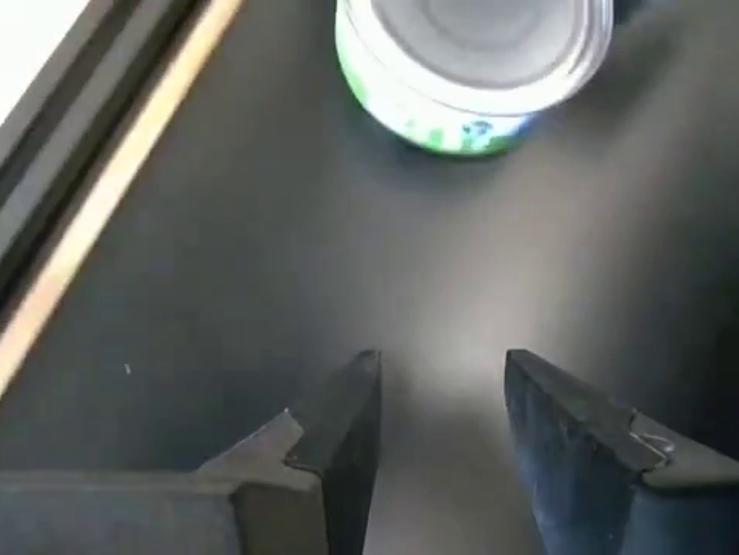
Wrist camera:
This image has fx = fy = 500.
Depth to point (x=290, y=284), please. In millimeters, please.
154 mm
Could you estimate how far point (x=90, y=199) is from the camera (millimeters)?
150 mm
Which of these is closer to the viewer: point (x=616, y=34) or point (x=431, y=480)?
point (x=431, y=480)
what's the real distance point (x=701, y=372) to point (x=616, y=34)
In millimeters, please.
130 mm
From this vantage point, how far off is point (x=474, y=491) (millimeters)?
148 mm
